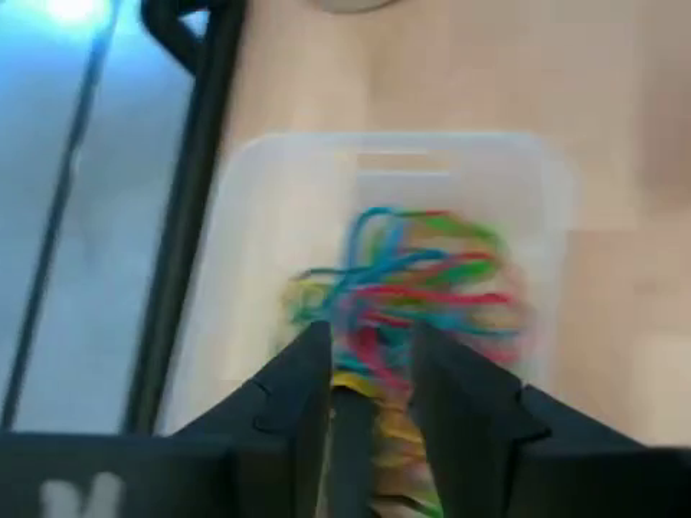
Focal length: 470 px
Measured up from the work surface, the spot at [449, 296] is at 2 centimetres.
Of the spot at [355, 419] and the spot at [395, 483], the spot at [355, 419] is higher.
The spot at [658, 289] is 0 centimetres above the work surface.
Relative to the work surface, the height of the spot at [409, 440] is 3 centimetres.
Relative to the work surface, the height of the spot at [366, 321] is 4 centimetres.
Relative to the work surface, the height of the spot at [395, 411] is 3 centimetres.
